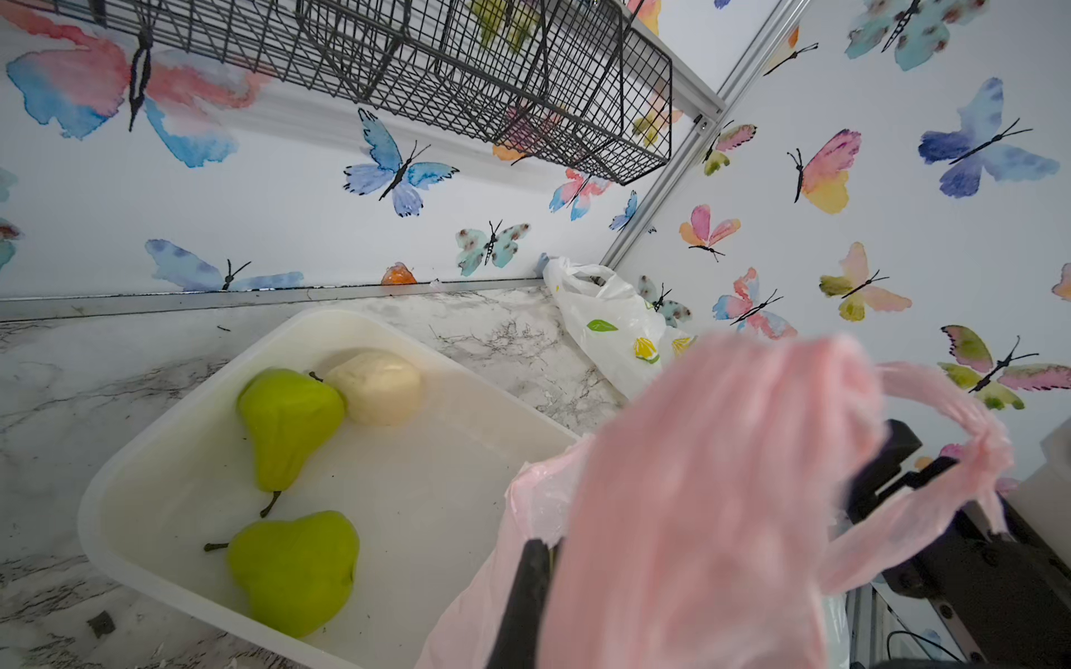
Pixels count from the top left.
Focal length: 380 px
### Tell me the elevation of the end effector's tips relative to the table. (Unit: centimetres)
28.2

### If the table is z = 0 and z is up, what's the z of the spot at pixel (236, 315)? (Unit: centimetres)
0.0

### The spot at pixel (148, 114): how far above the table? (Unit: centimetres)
16.3

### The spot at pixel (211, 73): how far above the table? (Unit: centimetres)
20.3

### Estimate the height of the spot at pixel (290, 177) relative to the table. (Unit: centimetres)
12.9

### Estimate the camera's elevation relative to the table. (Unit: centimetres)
37.0

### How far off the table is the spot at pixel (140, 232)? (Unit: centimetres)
6.1

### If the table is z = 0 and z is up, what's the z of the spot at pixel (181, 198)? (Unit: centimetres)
9.6

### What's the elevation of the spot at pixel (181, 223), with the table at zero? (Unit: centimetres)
7.1

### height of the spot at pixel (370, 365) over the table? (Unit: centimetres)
6.2

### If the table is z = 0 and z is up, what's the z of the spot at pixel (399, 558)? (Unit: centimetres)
0.0

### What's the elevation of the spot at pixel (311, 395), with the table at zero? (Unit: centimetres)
6.0

